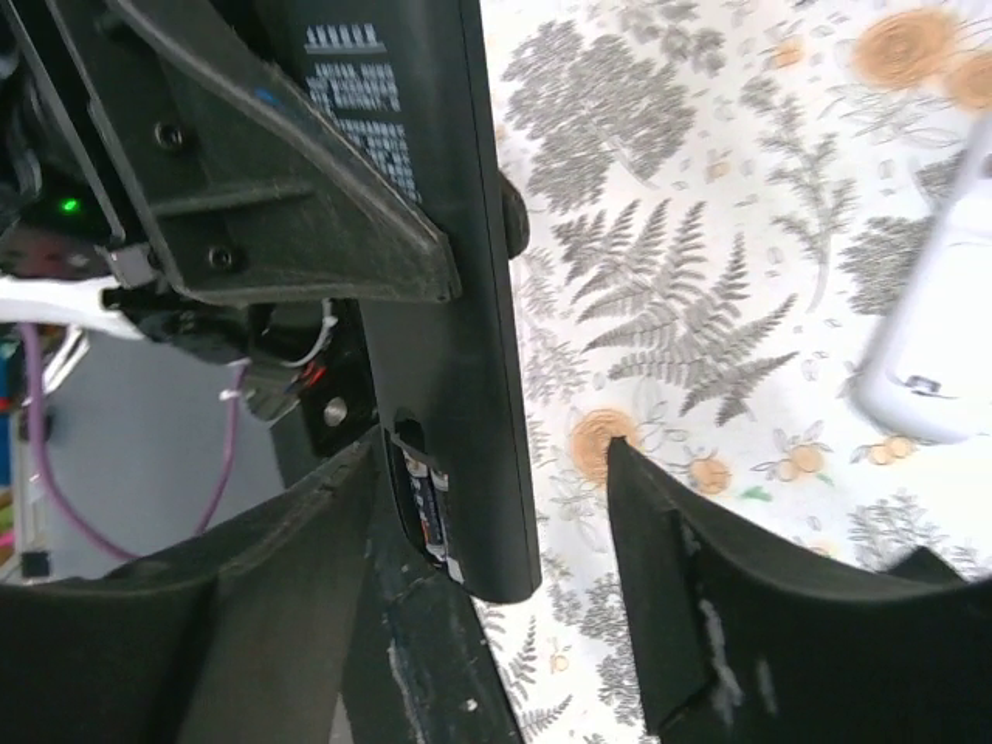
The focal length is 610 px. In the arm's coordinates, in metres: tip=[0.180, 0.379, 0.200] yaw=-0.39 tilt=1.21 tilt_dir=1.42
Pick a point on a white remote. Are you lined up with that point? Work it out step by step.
White remote: at (924, 386)
Where the gripper would land if lowered vertically: (490, 457)
Offset right in the image ≈ 0.098 m
Offset up in the image ≈ 0.038 m
Image right, in the arm's axes = (cos(yaw), sin(yaw)) = (cos(-0.39), sin(-0.39)) = (0.925, -0.380)
Image up, in the arm's axes = (-sin(yaw), cos(yaw)) = (0.380, 0.925)
Move = offset right · image right + offset up · image up = 0.098 · (0.925, -0.380) + 0.038 · (0.380, 0.925) = (0.105, -0.002) m
New position = tip + move = (0.180, 0.379) + (0.105, -0.002) = (0.285, 0.377) m
Length of the move = √(0.105² + (-0.002)²) = 0.105 m
Lined up (within 0.02 m)? 0.105 ≥ 0.02, so no
